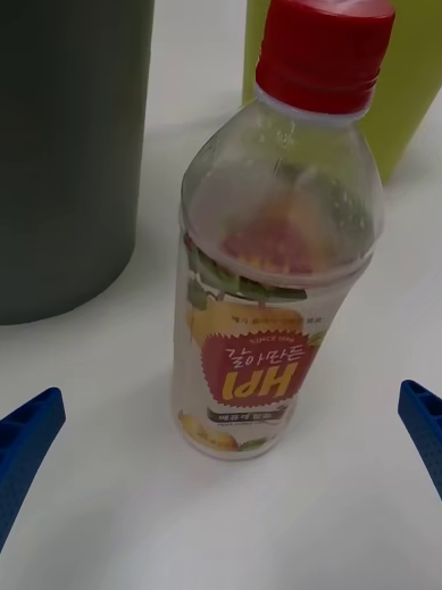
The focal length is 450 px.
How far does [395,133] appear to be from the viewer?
347mm

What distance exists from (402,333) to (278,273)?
0.669 feet

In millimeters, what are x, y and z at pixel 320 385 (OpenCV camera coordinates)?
(60, 54, 270)

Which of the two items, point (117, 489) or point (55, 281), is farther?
point (55, 281)

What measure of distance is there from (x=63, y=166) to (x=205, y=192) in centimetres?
10.7

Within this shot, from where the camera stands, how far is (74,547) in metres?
0.209

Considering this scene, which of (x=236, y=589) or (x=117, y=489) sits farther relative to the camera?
(x=117, y=489)

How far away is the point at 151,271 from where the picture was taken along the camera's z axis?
0.319m

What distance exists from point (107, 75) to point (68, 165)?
0.147 ft

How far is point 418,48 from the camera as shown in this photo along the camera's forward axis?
0.287 metres

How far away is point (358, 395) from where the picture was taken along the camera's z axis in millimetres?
267

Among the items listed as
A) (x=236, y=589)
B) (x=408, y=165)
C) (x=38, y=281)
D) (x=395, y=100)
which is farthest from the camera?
(x=408, y=165)

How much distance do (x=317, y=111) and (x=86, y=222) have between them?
6.61 inches

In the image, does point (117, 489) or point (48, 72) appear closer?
point (48, 72)

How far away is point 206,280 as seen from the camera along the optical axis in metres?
0.144

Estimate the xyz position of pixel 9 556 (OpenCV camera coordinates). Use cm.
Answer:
(-9.3, 11.5, 20.5)

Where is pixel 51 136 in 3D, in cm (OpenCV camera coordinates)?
(-7.3, -6.8, 19.1)

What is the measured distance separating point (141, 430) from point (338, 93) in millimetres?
199

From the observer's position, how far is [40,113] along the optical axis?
0.588 feet

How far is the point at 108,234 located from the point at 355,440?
0.184 metres

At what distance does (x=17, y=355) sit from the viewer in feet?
0.884

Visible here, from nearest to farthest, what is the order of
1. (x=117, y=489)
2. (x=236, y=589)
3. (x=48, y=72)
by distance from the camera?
(x=48, y=72)
(x=236, y=589)
(x=117, y=489)

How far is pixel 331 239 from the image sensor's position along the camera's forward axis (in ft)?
0.404
